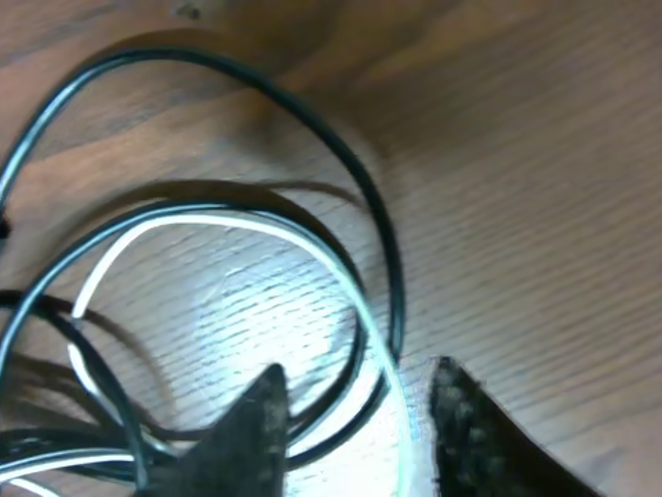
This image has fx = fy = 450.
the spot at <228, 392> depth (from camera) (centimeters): 17.3
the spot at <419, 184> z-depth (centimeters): 15.1
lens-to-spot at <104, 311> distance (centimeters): 16.2
